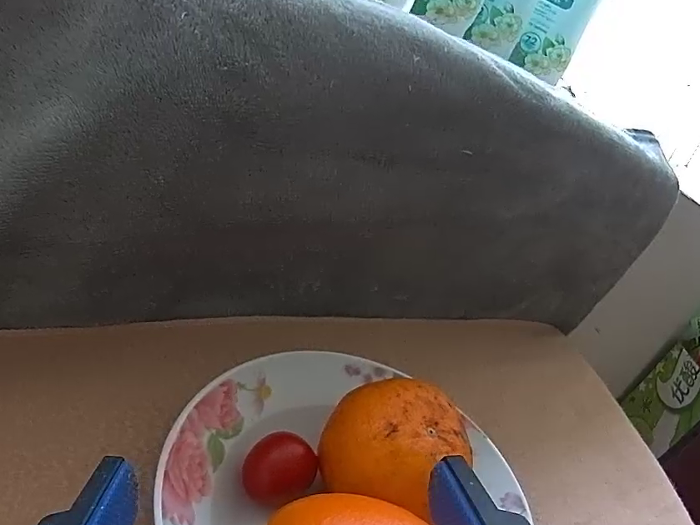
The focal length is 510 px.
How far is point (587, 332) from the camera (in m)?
0.483
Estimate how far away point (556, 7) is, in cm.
37.6
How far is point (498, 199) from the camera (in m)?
0.276
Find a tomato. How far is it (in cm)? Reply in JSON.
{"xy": [282, 461], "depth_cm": 20.7}
